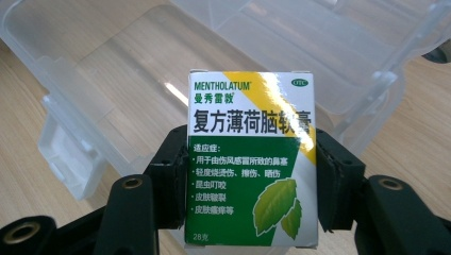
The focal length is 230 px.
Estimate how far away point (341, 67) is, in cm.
28.3
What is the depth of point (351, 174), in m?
0.070
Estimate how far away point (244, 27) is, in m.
0.315
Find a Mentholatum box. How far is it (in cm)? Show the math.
Location: (251, 194)
Endpoints: (189, 158), (315, 159)
Size in the image = sqrt((315 - 189)^2 + (159 - 158)^2) = 126 px
True size: about 4.5 cm
Depth = focal length * true size / size in the image = 230 * 4.5 / 126 = 8.2 cm
